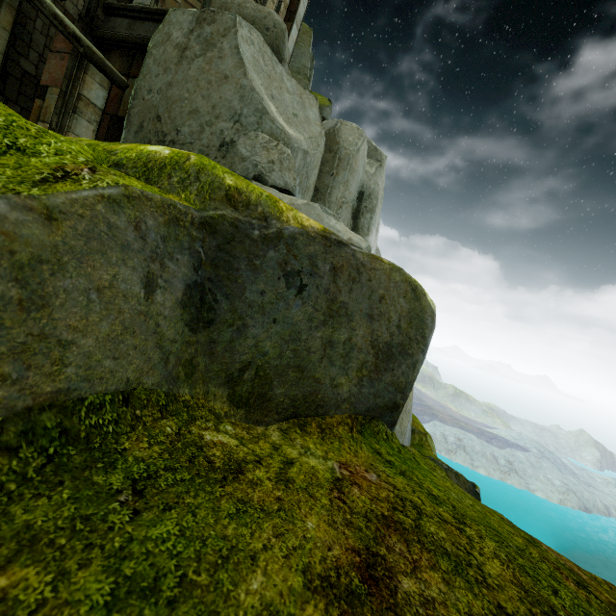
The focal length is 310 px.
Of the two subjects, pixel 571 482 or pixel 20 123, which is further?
pixel 571 482

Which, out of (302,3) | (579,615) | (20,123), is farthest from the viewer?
(302,3)

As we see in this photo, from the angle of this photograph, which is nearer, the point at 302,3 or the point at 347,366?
the point at 347,366

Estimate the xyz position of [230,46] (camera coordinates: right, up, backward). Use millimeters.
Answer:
(-1853, 6251, -7367)

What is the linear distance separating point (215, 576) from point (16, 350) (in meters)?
0.70

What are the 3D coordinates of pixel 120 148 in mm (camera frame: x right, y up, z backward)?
(-878, 747, -1445)

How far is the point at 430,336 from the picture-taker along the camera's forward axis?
2.28m

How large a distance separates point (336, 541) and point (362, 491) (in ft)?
1.15

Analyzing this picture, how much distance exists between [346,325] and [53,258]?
141 centimetres

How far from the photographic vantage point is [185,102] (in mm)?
7496

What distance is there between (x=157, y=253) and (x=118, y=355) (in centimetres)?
40

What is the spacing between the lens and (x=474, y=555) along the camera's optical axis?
1224mm

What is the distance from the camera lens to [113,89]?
8.97 m

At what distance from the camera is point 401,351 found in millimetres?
2062

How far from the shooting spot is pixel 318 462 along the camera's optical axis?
1370mm

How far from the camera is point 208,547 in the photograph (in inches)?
29.7

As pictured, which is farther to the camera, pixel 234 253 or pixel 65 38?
pixel 65 38

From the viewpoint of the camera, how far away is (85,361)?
0.90 metres

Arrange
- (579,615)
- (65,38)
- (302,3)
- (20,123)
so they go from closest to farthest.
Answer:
(20,123) < (579,615) < (65,38) < (302,3)

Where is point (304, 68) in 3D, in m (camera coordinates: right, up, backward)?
(-0.20, 13.94, -17.95)

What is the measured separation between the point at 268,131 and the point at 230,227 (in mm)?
7147

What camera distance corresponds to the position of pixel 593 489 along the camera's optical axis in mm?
49375

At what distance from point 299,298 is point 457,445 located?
5609 cm
